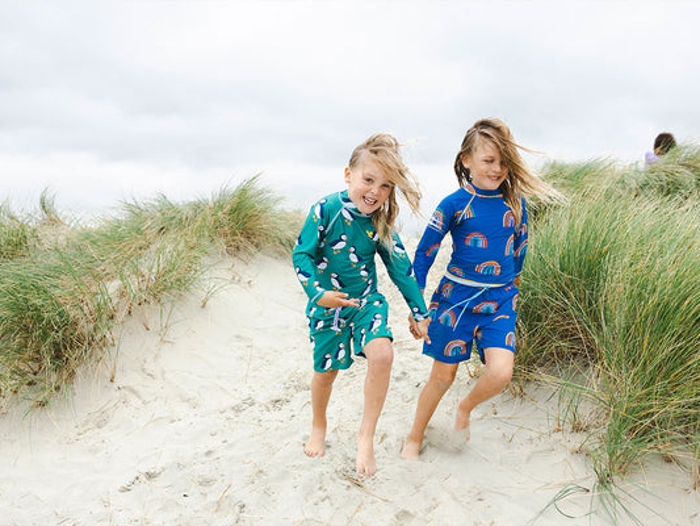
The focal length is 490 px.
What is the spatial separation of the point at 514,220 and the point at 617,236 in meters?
1.28

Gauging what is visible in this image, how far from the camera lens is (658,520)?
2.52m

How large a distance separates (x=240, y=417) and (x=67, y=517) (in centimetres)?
125

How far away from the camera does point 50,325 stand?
4025 mm

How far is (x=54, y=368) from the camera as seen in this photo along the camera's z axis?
161 inches

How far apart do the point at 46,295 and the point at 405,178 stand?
323 centimetres

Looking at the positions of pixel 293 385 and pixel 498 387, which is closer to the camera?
pixel 498 387

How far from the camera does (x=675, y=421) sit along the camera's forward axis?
273cm

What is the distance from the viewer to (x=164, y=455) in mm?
3434

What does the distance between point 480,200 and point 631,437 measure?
5.02ft

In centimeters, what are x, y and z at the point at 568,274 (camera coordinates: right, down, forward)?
(155, 8, 350)

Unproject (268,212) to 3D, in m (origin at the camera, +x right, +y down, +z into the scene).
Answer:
(-1.04, -0.65, 6.30)

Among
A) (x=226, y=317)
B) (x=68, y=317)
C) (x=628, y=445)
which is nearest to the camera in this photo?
(x=628, y=445)

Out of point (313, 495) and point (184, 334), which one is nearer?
point (313, 495)

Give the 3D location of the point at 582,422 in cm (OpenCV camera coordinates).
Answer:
(140, 96, 298)

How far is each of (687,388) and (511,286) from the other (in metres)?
1.03

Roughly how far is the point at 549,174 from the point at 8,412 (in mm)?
7270

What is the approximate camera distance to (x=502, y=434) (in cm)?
320

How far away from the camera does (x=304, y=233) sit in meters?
2.61

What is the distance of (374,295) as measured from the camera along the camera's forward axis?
9.09ft

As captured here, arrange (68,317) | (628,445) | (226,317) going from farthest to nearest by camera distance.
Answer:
1. (226,317)
2. (68,317)
3. (628,445)

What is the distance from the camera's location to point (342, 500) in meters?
2.73

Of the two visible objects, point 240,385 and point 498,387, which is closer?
point 498,387
